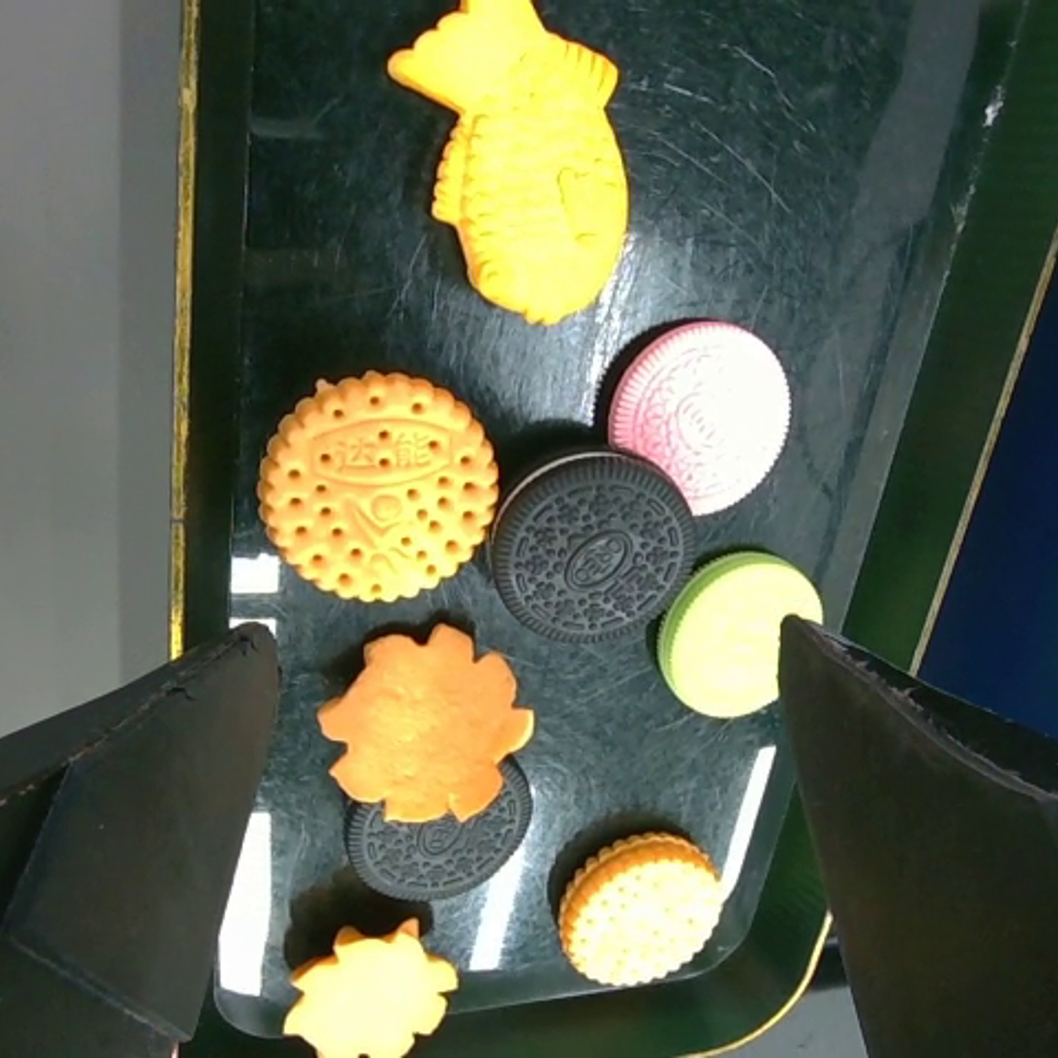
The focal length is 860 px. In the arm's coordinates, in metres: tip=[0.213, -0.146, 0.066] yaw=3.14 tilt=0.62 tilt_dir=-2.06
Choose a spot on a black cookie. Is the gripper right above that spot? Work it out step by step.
Black cookie: at (591, 538)
Going straight down, the gripper lands at: (468, 562)
Offset right in the picture ≈ 0.026 m
Offset up in the picture ≈ 0.004 m
Picture right, in the arm's axes = (cos(yaw), sin(yaw)) = (cos(3.14), sin(3.14)) = (-1.000, 0.002)
Picture up, in the arm's axes = (-sin(yaw), cos(yaw)) = (-0.002, -1.000)
Move = offset right × picture right + offset up × picture up = 0.026 × (-1.000, 0.002) + 0.004 × (-0.002, -1.000) = (-0.026, -0.004) m
Goal = tip + move = (0.213, -0.146) + (-0.026, -0.004) = (0.187, -0.150) m
Length of the move = √((-0.026)² + (-0.004)²) = 0.026 m
Lined up (within 0.02 m)? 0.026 ≥ 0.02, so no
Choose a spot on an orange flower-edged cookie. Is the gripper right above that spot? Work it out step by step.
Orange flower-edged cookie: at (426, 721)
Going straight down, the gripper lands at: (468, 562)
Offset right in the picture ≈ -0.012 m
Offset up in the picture ≈ -0.034 m
Picture right, in the arm's axes = (cos(yaw), sin(yaw)) = (cos(3.14), sin(3.14)) = (-1.000, 0.002)
Picture up, in the arm's axes = (-sin(yaw), cos(yaw)) = (-0.002, -1.000)
Move = offset right × picture right + offset up × picture up = -0.012 × (-1.000, 0.002) + (-0.034) × (-0.002, -1.000) = (0.012, 0.034) m
Goal = tip + move = (0.213, -0.146) + (0.012, 0.034) = (0.225, -0.112) m
Length of the move = √(0.012² + 0.034²) = 0.036 m
Lined up (within 0.02 m)? 0.036 ≥ 0.02, so no
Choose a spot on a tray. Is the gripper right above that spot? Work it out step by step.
Tray: at (812, 144)
Going straight down, the gripper lands at: (468, 562)
Offset right in the picture ≈ 0.081 m
Offset up in the picture ≈ 0.084 m
Picture right, in the arm's axes = (cos(yaw), sin(yaw)) = (cos(3.14), sin(3.14)) = (-1.000, 0.002)
Picture up, in the arm's axes = (-sin(yaw), cos(yaw)) = (-0.002, -1.000)
Move = offset right × picture right + offset up × picture up = 0.081 × (-1.000, 0.002) + 0.084 × (-0.002, -1.000) = (-0.081, -0.084) m
Goal = tip + move = (0.213, -0.146) + (-0.081, -0.084) = (0.132, -0.230) m
Length of the move = √((-0.081)² + (-0.084)²) = 0.117 m
Lined up (within 0.02 m)? 0.117 ≥ 0.02, so no
